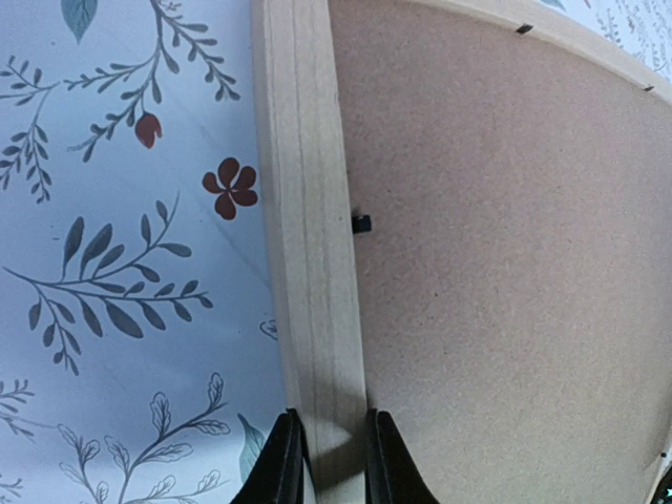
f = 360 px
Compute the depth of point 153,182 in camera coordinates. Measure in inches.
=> About 3.7 inches
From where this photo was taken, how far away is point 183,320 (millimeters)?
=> About 97 millimeters
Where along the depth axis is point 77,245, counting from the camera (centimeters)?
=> About 8.6 centimeters
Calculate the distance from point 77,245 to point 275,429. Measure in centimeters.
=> About 7.6 centimeters
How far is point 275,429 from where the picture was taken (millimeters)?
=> About 79 millimeters
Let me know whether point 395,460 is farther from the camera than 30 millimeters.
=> Yes
